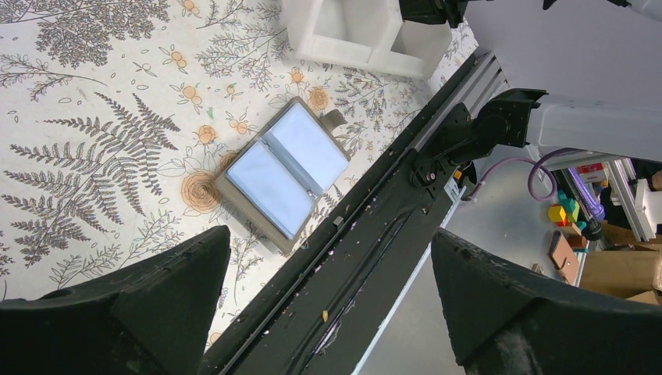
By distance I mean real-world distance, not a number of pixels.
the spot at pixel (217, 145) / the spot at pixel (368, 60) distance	0.225 metres
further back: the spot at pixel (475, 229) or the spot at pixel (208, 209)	the spot at pixel (475, 229)
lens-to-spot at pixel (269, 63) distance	0.387 metres
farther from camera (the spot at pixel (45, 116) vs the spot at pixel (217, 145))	the spot at pixel (217, 145)
